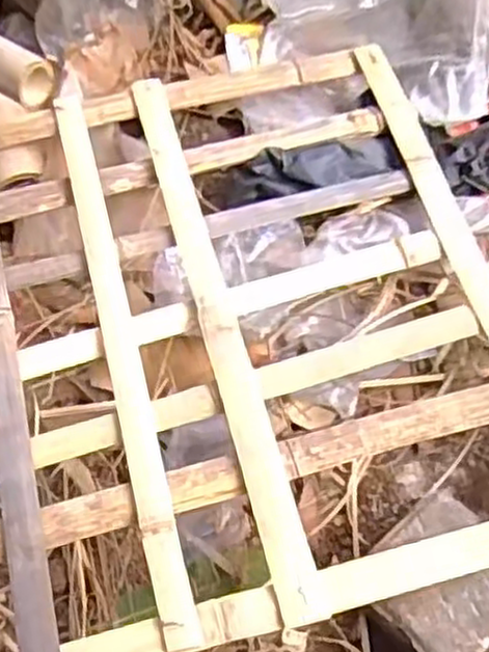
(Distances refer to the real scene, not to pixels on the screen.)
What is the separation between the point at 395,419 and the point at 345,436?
0.133 ft

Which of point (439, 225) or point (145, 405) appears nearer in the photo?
point (145, 405)

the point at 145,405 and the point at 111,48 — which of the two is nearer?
the point at 145,405

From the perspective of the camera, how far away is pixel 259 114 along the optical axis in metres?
0.81

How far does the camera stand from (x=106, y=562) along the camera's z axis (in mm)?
587

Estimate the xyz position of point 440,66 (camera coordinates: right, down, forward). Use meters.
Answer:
(0.193, -0.252, 0.829)

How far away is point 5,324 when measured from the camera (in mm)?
605

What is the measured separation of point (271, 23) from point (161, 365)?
41.5 cm

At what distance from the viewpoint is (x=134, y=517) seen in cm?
52.8

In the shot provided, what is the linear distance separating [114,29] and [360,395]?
18.94 inches

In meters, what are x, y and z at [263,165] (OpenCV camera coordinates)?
(0.015, -0.142, 0.733)

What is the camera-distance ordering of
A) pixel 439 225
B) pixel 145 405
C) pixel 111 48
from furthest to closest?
1. pixel 111 48
2. pixel 439 225
3. pixel 145 405

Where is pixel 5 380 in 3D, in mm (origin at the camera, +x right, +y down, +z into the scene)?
(-184, 43, 575)

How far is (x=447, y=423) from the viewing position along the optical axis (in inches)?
22.40

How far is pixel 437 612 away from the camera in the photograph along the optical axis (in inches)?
19.89

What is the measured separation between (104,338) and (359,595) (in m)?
0.28

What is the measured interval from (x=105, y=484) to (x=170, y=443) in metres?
0.07

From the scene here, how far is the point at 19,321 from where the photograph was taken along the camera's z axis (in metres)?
0.71

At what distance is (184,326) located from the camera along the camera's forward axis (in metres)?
0.62

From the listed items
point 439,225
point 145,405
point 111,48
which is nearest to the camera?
point 145,405

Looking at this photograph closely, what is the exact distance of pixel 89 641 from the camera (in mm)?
477

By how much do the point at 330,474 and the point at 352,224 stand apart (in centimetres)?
23.2
